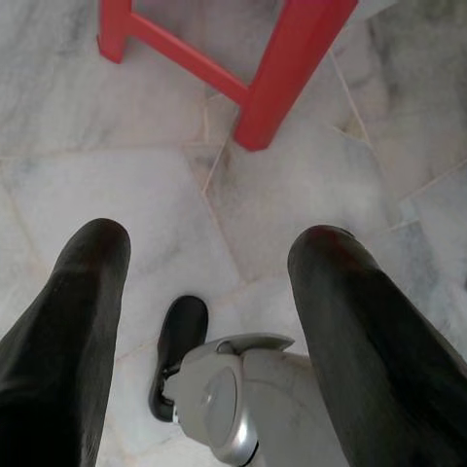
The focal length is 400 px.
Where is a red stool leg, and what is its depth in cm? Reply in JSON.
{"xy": [308, 26], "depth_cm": 39.3}
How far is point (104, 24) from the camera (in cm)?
59.0
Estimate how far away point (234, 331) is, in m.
0.657
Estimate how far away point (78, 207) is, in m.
0.652
